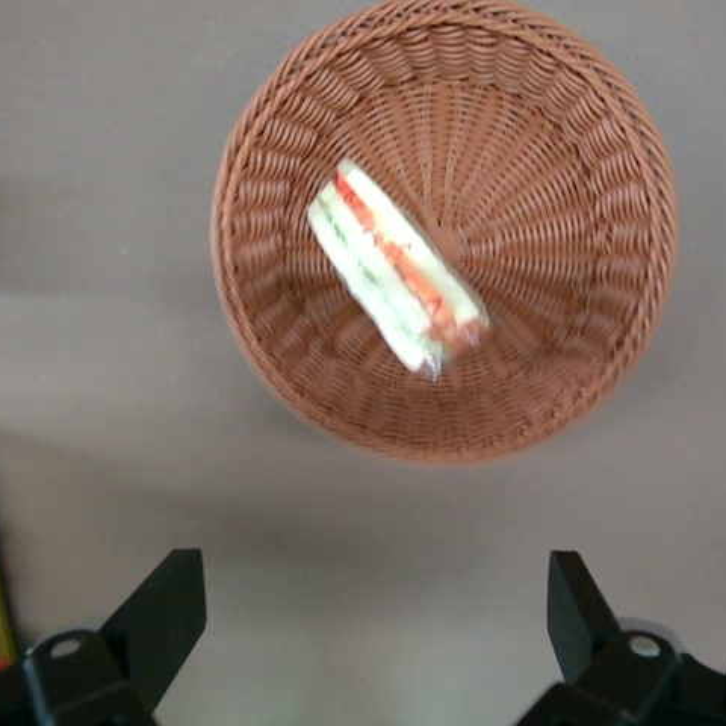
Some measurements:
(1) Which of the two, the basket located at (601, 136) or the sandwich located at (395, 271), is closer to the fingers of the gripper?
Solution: The sandwich.
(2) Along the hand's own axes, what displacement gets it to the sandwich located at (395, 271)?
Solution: Left: 0.3 cm, up: 7.9 cm, forward: 18.2 cm.
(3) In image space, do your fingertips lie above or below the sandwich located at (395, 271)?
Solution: Below.
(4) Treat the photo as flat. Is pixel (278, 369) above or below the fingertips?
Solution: Above.
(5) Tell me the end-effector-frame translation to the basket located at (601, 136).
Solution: Right: 12.3 cm, up: 16.2 cm, forward: 22.9 cm.
